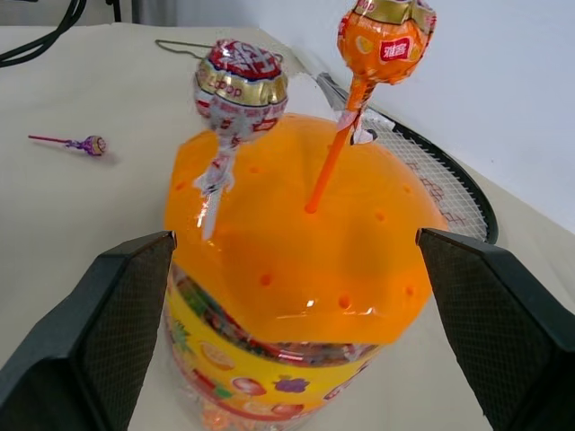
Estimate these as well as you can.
[request] Roughly how much farther back than the white stick @ [211, 215] is pixel [337, 388], in mm? Tell me briefly.
[reply] by 66 mm
[request] Depth check: which is nearer the camera, the orange stick @ [388, 35] or pixel [331, 319]? Tell me briefly.
[reply] That would be the orange stick @ [388, 35].
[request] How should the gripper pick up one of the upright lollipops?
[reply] Grip it gently by the stick and pull it straight out along the stick's direction so the candy isn't crushed.
[request] Can you tell how far pixel [275, 329] is from the camera, in mm? Tell me briefly.
[reply] That's 133 mm.
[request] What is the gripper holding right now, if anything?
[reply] Nothing; it looks open and empty.
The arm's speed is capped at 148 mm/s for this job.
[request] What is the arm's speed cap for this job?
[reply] 148 mm/s
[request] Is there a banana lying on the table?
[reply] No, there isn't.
